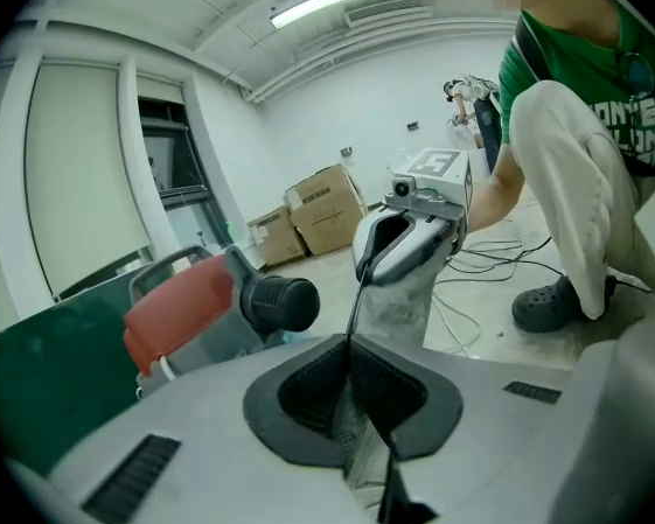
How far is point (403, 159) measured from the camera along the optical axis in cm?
234.7

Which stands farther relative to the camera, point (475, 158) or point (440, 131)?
point (440, 131)

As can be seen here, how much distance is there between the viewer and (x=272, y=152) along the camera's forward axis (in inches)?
99.11

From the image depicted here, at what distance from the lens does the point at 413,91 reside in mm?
1808

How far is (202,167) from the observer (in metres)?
1.583

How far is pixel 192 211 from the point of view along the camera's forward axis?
5.114ft

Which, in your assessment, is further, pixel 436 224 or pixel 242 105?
pixel 242 105

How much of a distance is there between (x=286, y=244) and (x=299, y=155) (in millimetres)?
1914

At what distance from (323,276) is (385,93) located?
292.2 centimetres

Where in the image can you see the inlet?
(284,301)

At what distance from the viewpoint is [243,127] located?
194.9 centimetres

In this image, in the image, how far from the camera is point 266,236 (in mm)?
1671

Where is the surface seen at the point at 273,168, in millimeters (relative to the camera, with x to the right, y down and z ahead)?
(-842, -1411, 2443)

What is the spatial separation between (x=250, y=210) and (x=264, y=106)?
224.6 centimetres

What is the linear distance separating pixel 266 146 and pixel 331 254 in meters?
2.197

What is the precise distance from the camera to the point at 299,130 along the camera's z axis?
8.144 feet

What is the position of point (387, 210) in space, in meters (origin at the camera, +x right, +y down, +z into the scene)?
(0.073, -0.063, 0.202)

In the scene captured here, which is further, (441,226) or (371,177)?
(371,177)
